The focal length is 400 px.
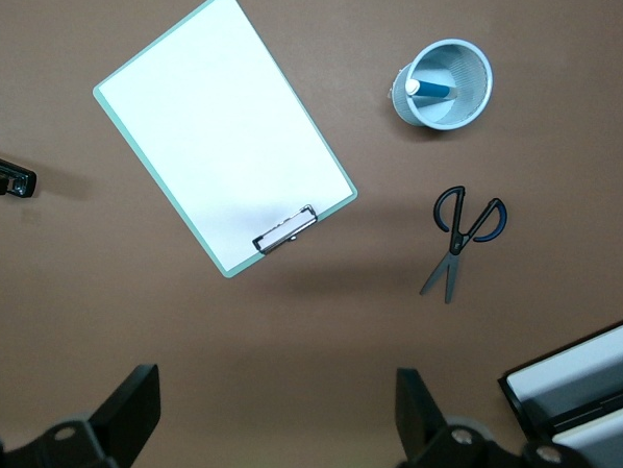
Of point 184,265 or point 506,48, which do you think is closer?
point 506,48

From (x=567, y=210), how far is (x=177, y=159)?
52.4cm

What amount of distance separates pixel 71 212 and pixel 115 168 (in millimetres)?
93

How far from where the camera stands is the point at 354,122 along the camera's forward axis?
1.708ft

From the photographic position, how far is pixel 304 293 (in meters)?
0.575

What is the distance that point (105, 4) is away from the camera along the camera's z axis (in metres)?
0.497

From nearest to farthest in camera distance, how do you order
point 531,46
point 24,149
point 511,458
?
point 511,458 < point 531,46 < point 24,149

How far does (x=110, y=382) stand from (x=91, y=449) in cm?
60.0

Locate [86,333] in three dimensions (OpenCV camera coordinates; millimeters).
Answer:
(-338, 149, 599)

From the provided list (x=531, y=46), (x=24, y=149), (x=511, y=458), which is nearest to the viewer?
(x=511, y=458)

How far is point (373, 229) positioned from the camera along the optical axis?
0.551 meters

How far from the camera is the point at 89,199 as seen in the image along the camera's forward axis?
55.4 centimetres

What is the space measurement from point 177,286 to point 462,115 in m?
0.437

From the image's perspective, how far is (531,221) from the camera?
0.541 meters

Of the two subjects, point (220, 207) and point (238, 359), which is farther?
point (238, 359)

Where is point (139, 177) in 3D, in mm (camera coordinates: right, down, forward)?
(-235, -77, 545)

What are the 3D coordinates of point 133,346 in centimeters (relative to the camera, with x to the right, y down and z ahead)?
(-26.7, 16.9, 60.2)

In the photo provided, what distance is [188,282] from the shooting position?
0.576m

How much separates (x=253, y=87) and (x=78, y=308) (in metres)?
0.410

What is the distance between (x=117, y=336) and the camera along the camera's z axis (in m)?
0.599

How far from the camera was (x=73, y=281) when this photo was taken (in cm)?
58.2

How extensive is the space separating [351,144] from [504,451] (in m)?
0.454

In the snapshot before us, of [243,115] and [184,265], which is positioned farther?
[184,265]
